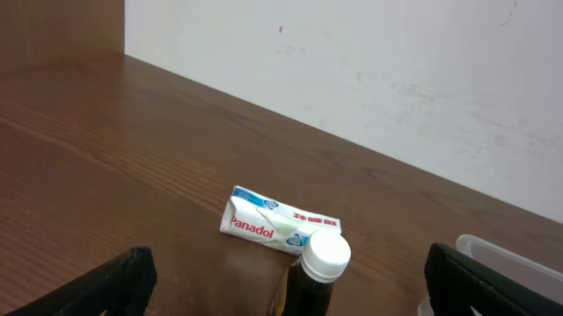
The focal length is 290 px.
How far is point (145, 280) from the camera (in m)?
0.090
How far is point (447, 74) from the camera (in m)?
0.517
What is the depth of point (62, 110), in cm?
42.7
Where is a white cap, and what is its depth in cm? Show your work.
Location: (327, 253)
Opposite edges: (314, 279), (337, 233)
Size in pixels = sqrt((337 - 314)^2 + (279 - 233)^2) = 51 px
Real size: about 3.4 cm
Depth = focal length * real size / size in pixels = 290 * 3.4 / 51 = 19.3 cm
